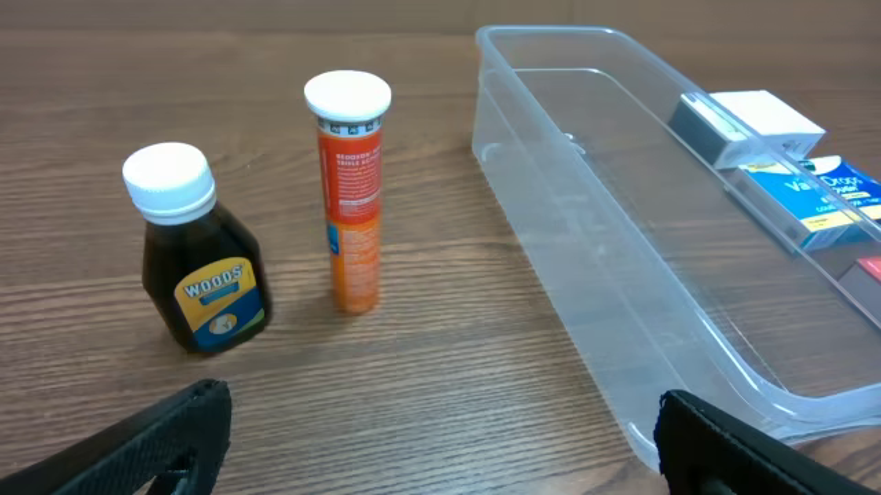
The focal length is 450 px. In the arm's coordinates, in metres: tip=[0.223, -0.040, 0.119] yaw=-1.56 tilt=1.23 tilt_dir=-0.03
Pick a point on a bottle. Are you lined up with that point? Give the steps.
Bottle: at (207, 288)
Going straight down, the gripper lands: below the image
Offset right in the image ~ -0.099 m
Offset up in the image ~ 0.086 m
Image right, in the arm's axes = (cos(yaw), sin(yaw)) = (cos(-1.56), sin(-1.56)) = (0.011, -1.000)
Image up, in the arm's axes = (-sin(yaw), cos(yaw)) = (1.000, 0.011)
Move = offset right * image right + offset up * image up = -0.099 * (0.011, -1.000) + 0.086 * (1.000, 0.011) = (0.085, 0.100) m
Goal = tip + move = (0.223, -0.040) + (0.085, 0.100) = (0.308, 0.060) m
Length of the move = sqrt(0.085**2 + 0.100**2) = 0.131 m
Lined up (within 0.02 m)? 0.131 >= 0.02, so no
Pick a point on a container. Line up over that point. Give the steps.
Container: at (600, 220)
Going straight down, the gripper lands: below the image
Offset right in the image ~ 0.084 m
Offset up in the image ~ 0.124 m
Image right, in the arm's axes = (cos(yaw), sin(yaw)) = (cos(-1.56), sin(-1.56)) = (0.011, -1.000)
Image up, in the arm's axes = (-sin(yaw), cos(yaw)) = (1.000, 0.011)
Move = offset right * image right + offset up * image up = 0.084 * (0.011, -1.000) + 0.124 * (1.000, 0.011) = (0.125, -0.083) m
Goal = tip + move = (0.223, -0.040) + (0.125, -0.083) = (0.348, -0.123) m
Length of the move = sqrt(0.125**2 + (-0.083)**2) = 0.150 m
Lined up before the move (within 0.02 m)? 0.150 >= 0.02, so no
